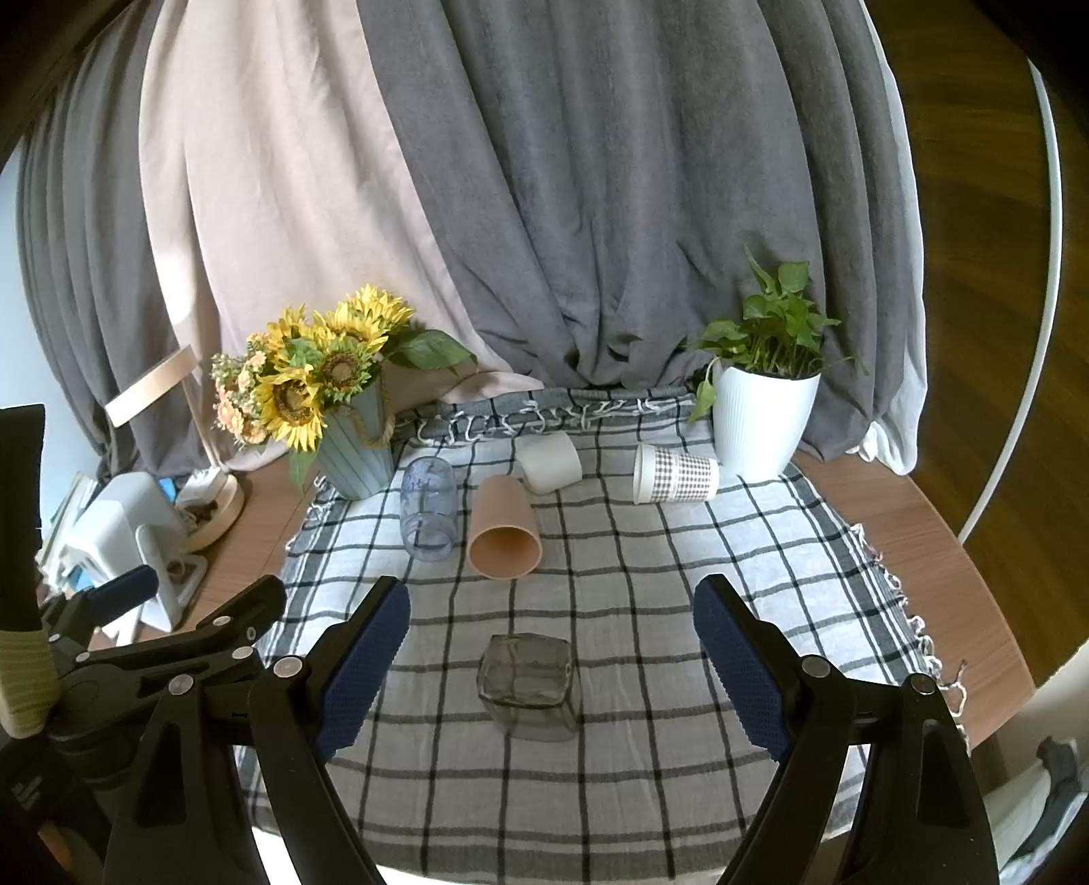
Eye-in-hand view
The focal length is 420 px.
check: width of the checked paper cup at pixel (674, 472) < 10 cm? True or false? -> true
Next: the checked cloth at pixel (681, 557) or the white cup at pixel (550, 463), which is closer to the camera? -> the checked cloth
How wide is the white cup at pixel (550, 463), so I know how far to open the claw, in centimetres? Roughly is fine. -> 7 cm
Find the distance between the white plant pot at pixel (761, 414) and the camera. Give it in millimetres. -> 433 mm
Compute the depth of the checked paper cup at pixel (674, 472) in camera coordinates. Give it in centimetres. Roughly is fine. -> 45 cm
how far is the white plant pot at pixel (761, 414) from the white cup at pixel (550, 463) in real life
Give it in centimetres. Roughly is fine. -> 26 cm
